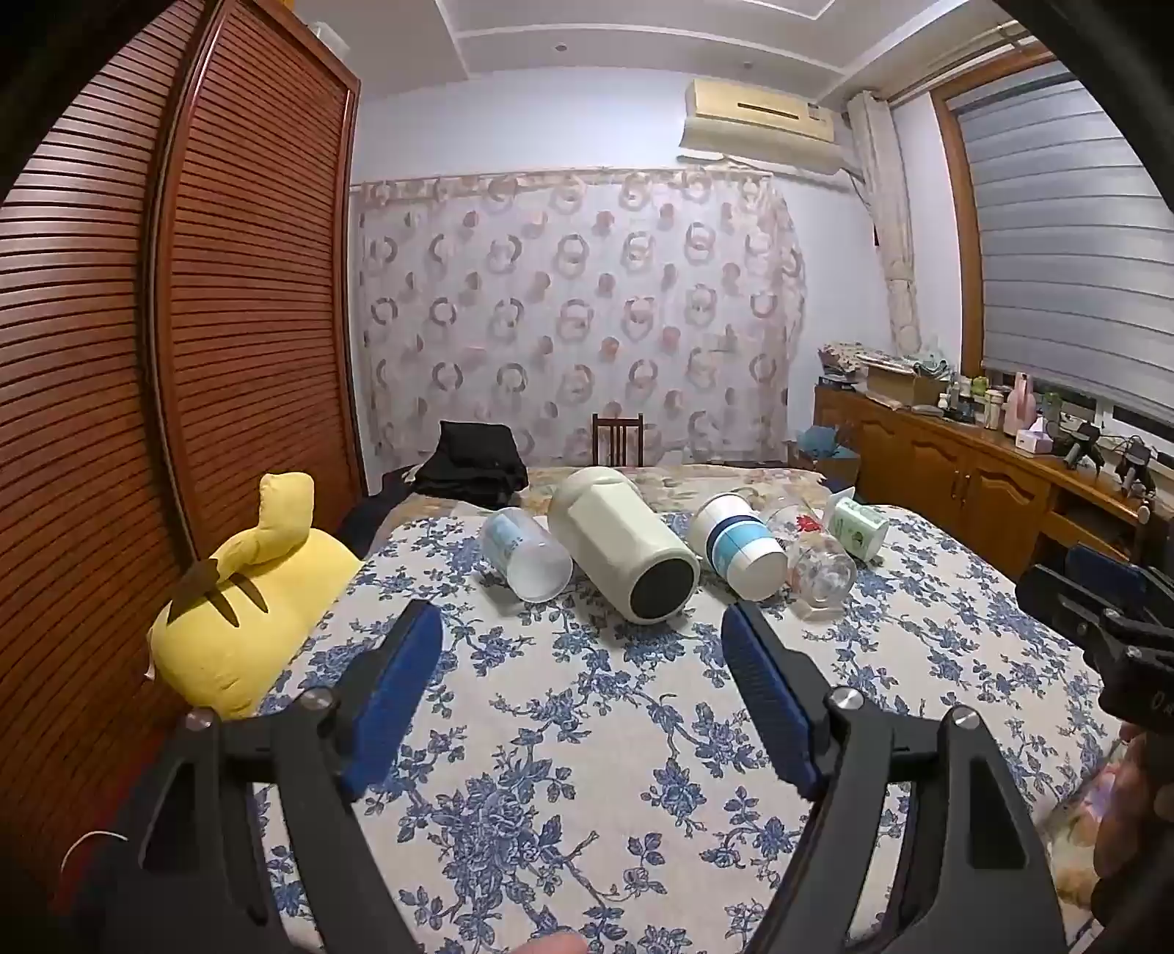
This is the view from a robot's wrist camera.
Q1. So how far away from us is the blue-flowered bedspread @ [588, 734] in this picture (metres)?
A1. 0.228m

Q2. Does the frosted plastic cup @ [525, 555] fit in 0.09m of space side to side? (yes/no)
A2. yes

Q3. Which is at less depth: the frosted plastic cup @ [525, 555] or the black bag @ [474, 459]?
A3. the frosted plastic cup

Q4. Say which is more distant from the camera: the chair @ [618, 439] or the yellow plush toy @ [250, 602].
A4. the chair

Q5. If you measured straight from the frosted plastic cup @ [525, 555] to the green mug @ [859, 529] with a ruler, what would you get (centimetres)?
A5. 32.0cm

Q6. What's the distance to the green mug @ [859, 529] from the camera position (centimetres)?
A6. 38.6cm

